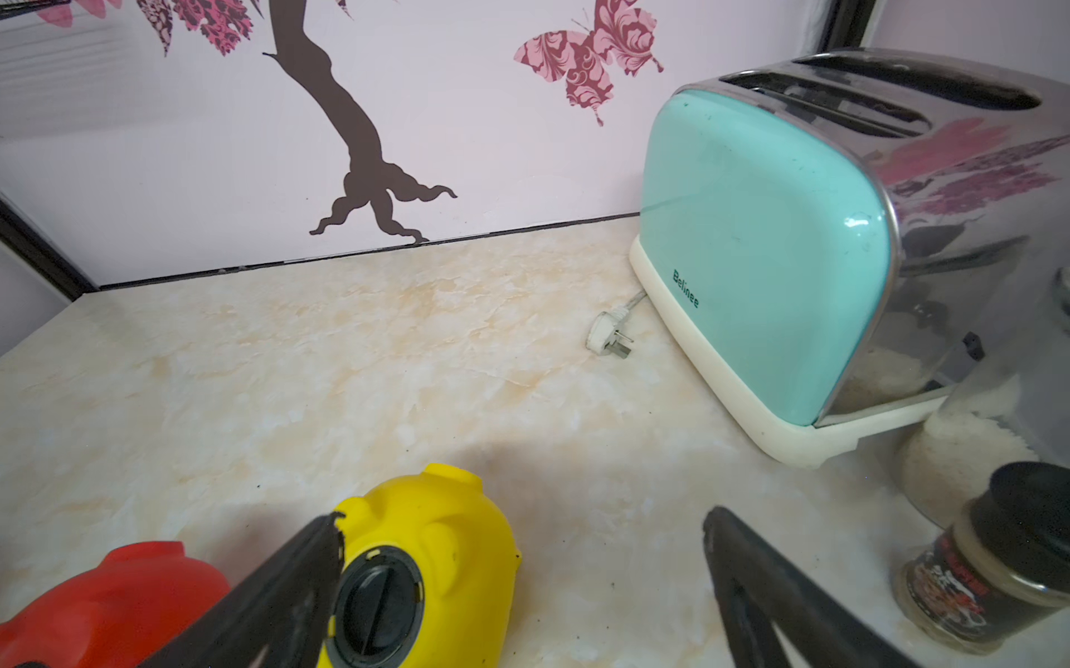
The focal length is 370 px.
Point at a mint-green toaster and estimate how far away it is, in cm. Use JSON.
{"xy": [815, 268], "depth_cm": 20.1}
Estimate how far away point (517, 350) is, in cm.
39.8
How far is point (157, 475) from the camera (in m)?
0.357
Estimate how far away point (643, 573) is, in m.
0.242
